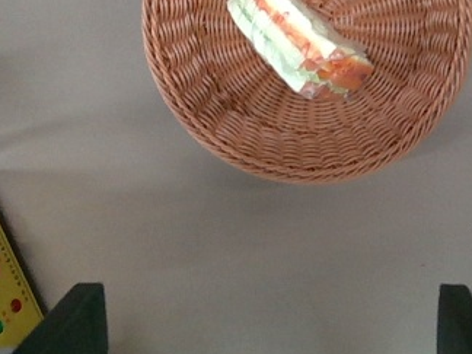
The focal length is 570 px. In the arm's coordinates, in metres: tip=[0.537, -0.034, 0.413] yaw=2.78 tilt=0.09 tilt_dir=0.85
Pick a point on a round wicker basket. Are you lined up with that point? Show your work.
Round wicker basket: pixel (417, 91)
Spot straight below the gripper: (311, 90)
Error right in the picture ≈ 0.096 m
Error up in the picture ≈ -0.022 m
Picture right, in the arm's axes = (cos(yaw), sin(yaw)) = (cos(2.78), sin(2.78)) = (-0.935, 0.354)
Picture up, in the arm's axes = (-sin(yaw), cos(yaw)) = (-0.354, -0.935)
Move = error right · picture right + error up · picture up = 0.096 · (-0.935, 0.354) + (-0.022) · (-0.354, -0.935) = (-0.082, 0.055) m
Target = tip + move = (0.537, -0.034) + (-0.082, 0.055) = (0.455, 0.021) m
Distance to move = √((-0.082)² + 0.055²) = 0.099 m
Lined up (within 0.02 m)? 0.099 ≥ 0.02, so no
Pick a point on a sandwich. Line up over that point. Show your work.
Sandwich: pixel (296, 37)
Spot straight below the gripper: (311, 90)
Error right in the picture ≈ -0.012 m
Error up in the picture ≈ 0.038 m
Picture right, in the arm's axes = (cos(yaw), sin(yaw)) = (cos(2.78), sin(2.78)) = (-0.935, 0.354)
Picture up, in the arm's axes = (-sin(yaw), cos(yaw)) = (-0.354, -0.935)
Move = error right · picture right + error up · picture up = -0.012 · (-0.935, 0.354) + 0.038 · (-0.354, -0.935) = (-0.002, -0.040) m
Target = tip + move = (0.537, -0.034) + (-0.002, -0.040) = (0.535, -0.074) m
Distance to move = √((-0.002)² + (-0.040)²) = 0.040 m
Already lined up (within 0.02 m)? 0.040 ≥ 0.02, so no
